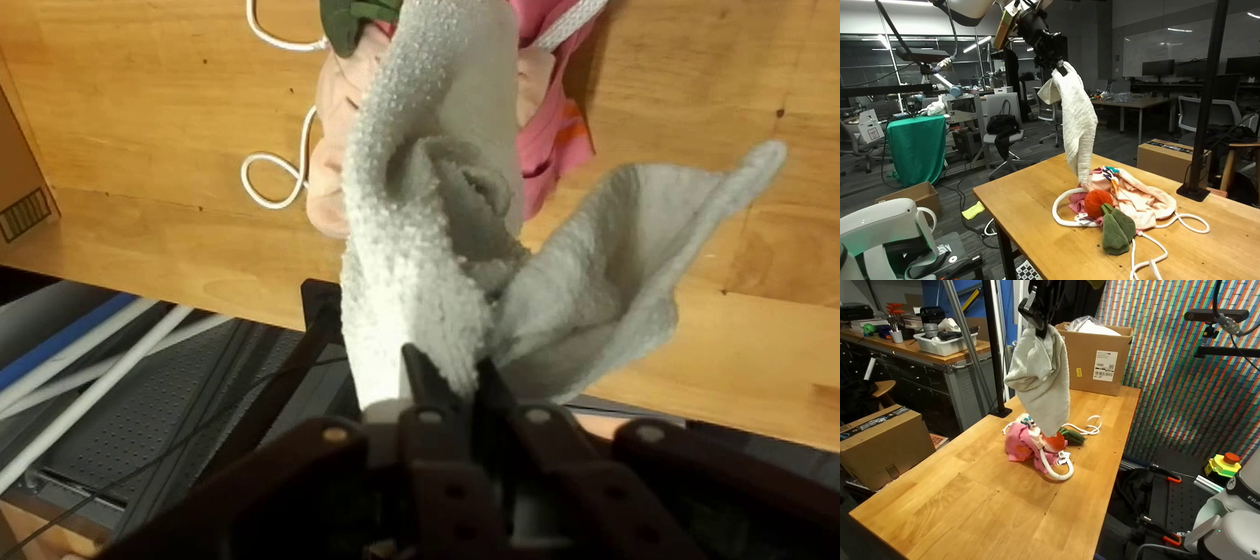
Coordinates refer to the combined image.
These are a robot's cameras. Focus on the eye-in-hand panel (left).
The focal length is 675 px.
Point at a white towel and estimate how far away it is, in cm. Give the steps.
Pixel: (412, 256)
Opposite edges: (345, 152), (671, 334)
Size in pixels = √((671 − 345)² + (334 − 152)²) = 373 px
True size ≈ 9.4 cm
Distance = focal length × true size ÷ size in pixels = 675 × 9.4 ÷ 373 = 17.0 cm
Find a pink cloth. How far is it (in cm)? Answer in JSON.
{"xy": [546, 158], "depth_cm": 46.8}
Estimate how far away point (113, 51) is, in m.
0.686
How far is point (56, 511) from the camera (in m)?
1.307
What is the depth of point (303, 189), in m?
0.684
